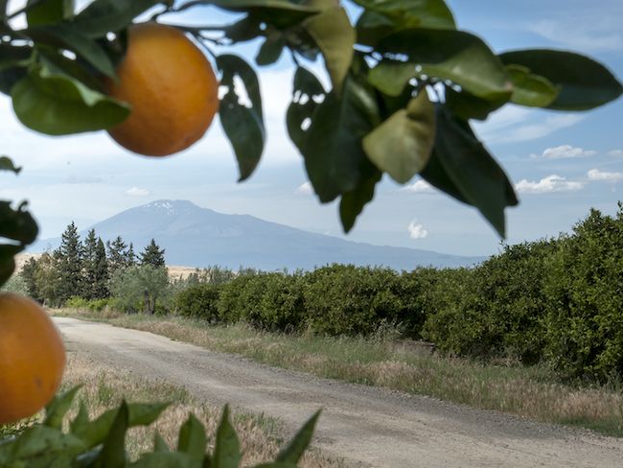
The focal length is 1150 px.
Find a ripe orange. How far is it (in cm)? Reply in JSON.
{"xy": [163, 91], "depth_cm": 68.4}
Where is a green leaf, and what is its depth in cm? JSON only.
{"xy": [447, 60], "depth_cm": 68.2}
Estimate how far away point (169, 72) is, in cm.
68.4
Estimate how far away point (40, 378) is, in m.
0.687
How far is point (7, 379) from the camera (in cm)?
68.6
